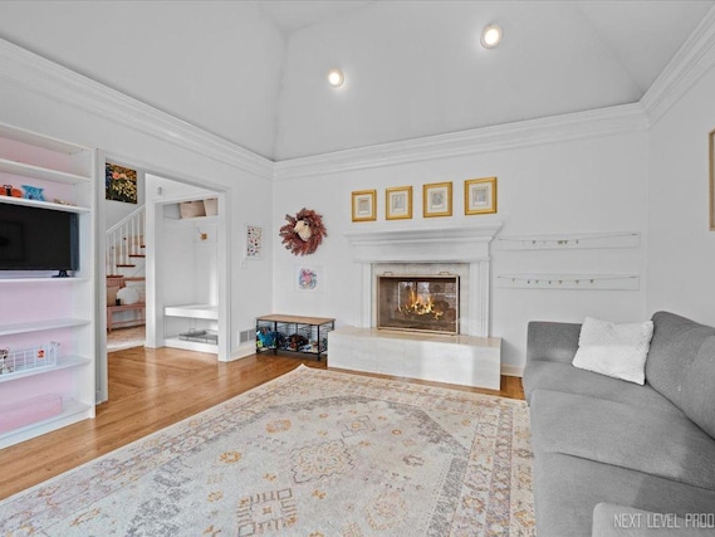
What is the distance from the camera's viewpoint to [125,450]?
2128 millimetres

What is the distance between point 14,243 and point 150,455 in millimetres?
1660

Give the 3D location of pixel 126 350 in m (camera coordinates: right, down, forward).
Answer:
(-3.12, 1.10, 4.76)

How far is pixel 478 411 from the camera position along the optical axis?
2.67 meters

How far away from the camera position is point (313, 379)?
348 centimetres

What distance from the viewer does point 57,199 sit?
103 inches

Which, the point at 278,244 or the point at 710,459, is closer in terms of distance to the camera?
the point at 710,459

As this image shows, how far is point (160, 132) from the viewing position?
3336mm

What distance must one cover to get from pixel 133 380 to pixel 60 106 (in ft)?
8.12

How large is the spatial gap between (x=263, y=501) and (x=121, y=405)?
1894mm

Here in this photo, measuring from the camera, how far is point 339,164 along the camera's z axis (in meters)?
4.44

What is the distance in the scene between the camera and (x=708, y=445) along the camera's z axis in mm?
1342

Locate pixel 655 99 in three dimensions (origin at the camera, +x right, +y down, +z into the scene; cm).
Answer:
(244, -138, 287)

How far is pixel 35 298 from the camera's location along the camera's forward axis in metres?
2.56

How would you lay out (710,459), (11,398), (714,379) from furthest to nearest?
1. (11,398)
2. (714,379)
3. (710,459)

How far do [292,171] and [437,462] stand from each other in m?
3.89

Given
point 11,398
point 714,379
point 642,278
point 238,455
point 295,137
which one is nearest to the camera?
point 714,379

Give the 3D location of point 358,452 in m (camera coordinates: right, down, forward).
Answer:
(0.01, 1.10, 2.10)

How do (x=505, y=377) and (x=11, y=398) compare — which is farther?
(x=505, y=377)

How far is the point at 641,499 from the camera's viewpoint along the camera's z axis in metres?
1.07

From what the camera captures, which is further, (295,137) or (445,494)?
(295,137)

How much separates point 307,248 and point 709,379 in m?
3.81

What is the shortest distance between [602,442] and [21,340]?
355 centimetres
